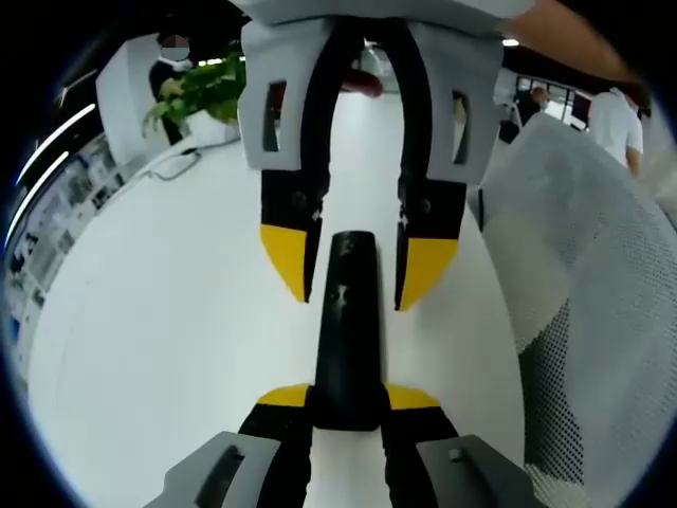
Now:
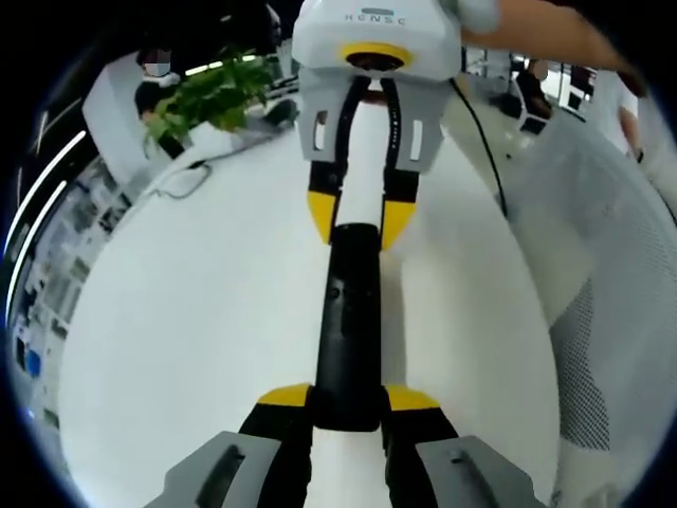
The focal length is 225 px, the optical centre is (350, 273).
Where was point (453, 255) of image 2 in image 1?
hidden
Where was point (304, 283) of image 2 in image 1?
[251, 257]
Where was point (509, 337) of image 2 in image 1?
[463, 333]
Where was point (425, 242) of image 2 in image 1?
[380, 230]
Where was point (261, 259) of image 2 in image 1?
[220, 235]
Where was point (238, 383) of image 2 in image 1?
[172, 346]
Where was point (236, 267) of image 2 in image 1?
[197, 240]
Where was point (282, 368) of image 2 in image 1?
[213, 336]
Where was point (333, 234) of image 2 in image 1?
moved
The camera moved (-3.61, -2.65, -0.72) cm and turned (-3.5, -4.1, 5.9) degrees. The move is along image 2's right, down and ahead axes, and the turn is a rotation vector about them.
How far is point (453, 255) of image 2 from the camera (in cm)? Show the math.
Match in image 1: hidden, so can't triangulate
Depth by eye ≈ 19.6 cm
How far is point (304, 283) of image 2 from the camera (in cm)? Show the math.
Match in image 1: (251, 257)
Lens distortion: too large to triangulate
Depth by eye ≈ 20.4 cm
